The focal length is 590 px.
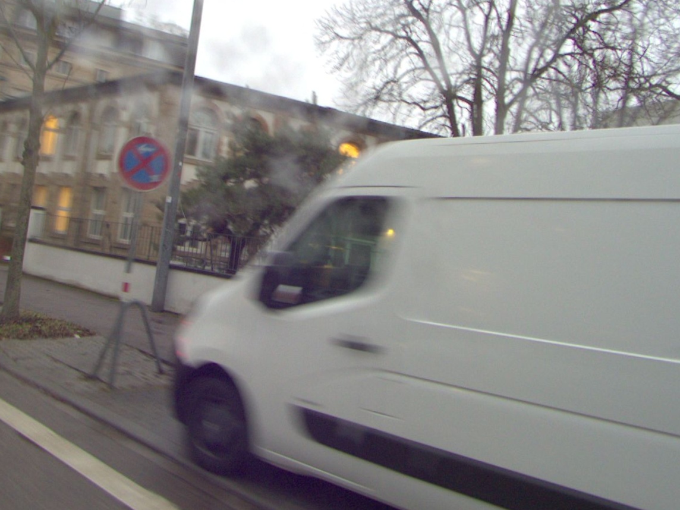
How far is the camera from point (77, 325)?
28.3ft

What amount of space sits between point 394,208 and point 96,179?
949 inches

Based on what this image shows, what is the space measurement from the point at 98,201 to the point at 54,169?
402 centimetres

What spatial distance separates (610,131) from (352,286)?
1.62 m

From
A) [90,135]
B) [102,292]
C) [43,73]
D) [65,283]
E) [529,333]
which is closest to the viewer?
[529,333]

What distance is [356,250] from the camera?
3660 millimetres

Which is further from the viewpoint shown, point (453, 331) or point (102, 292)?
point (102, 292)

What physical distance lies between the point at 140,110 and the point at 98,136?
9.47ft

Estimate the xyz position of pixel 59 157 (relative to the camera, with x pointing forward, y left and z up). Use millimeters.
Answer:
(27388, 13796, 4601)

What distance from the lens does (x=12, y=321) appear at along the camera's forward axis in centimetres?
781

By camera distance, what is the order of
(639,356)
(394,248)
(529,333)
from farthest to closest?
(394,248) → (529,333) → (639,356)

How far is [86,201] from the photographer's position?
1007 inches

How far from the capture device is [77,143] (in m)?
26.3

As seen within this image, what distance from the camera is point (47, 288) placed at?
13.6 m

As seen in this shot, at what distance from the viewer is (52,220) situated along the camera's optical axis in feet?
89.6

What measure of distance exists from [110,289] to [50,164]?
17840 millimetres

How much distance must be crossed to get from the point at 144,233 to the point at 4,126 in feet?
53.2

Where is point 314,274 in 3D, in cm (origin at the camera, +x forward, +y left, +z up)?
(391, 18, -12)

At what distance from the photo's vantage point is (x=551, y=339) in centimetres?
305

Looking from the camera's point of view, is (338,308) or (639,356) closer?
(639,356)

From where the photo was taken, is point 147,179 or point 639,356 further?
point 147,179

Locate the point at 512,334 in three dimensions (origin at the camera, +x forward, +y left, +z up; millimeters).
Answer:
(3152, -870, -394)

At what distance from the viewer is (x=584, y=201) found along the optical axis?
10.1 ft
